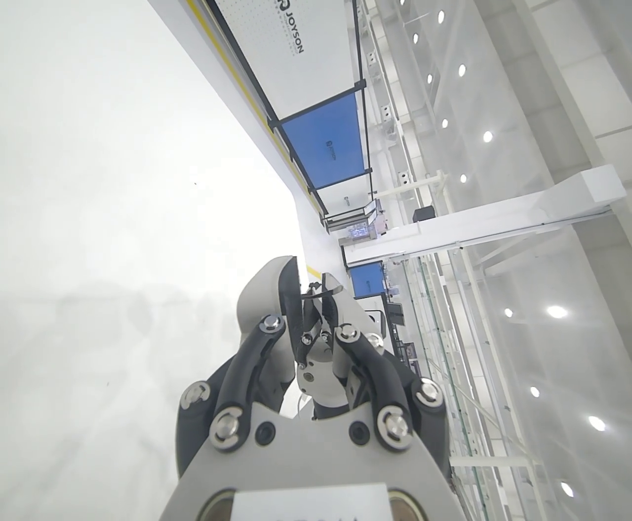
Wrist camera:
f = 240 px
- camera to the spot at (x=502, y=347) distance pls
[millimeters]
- 5016 millimeters
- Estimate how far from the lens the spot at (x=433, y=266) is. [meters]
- 5.909 meters
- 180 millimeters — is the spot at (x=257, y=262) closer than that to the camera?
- no
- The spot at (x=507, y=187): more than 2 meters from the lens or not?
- yes
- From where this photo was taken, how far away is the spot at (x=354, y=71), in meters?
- 2.218 meters
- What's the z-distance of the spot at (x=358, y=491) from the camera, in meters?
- 0.059 meters
